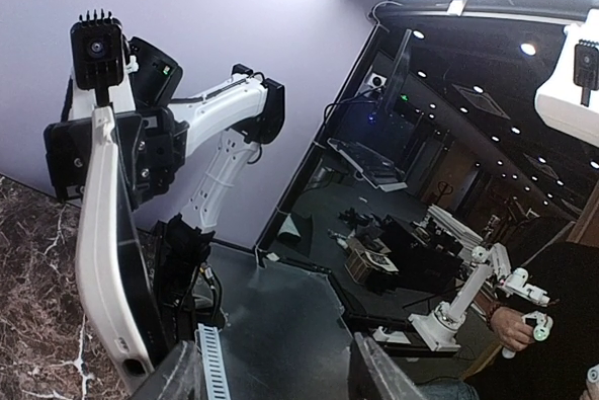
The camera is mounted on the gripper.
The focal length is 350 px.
Tell me how far the end effector's fingertips are from the case at column 103, row 262. No need to be exact. approx. 56 millimetres
